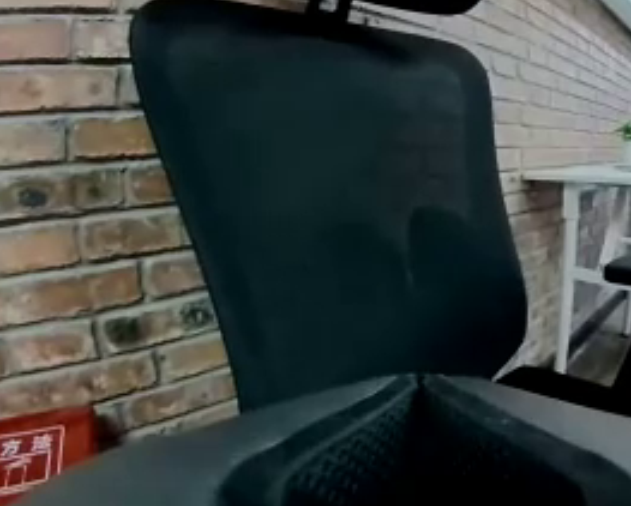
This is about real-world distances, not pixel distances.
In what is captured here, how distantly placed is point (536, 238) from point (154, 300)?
93.7 cm

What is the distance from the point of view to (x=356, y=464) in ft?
0.284

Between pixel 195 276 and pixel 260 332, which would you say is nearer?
pixel 260 332

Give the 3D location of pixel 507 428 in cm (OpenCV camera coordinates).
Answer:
(4.1, 4.2, 7.3)

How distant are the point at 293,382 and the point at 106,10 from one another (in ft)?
1.556

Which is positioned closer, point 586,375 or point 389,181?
point 389,181

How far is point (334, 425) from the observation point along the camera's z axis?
0.087 meters

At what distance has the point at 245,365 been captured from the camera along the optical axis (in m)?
0.376

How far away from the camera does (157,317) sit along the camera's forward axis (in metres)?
0.501

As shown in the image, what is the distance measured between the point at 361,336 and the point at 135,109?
38.3 centimetres

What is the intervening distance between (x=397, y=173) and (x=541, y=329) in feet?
3.105

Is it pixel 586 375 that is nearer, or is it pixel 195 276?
pixel 195 276

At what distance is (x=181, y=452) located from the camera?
7.9 cm

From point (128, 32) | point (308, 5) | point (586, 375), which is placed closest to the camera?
point (128, 32)

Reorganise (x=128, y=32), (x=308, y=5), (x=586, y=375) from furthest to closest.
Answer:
(x=586, y=375)
(x=308, y=5)
(x=128, y=32)

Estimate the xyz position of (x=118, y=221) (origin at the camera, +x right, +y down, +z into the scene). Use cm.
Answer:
(-24.6, -3.3, 45.0)

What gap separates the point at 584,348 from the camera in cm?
104.3

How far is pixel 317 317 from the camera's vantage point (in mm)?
410

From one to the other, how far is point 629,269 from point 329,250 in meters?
0.406

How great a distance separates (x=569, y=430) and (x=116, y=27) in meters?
0.530

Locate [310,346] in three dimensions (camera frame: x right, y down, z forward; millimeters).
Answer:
(-7, 102, 404)

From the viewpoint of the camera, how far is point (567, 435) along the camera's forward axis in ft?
0.211

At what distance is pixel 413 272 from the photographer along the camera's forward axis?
1.487 feet
